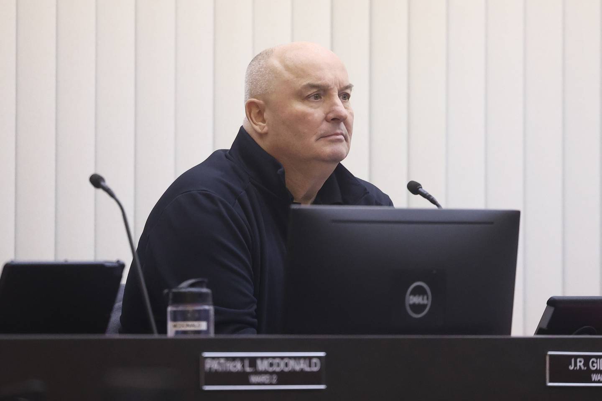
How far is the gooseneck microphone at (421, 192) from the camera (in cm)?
673.2
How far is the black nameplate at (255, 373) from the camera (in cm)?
591.9
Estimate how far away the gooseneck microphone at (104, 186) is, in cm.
636.2
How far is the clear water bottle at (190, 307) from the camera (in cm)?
610.1
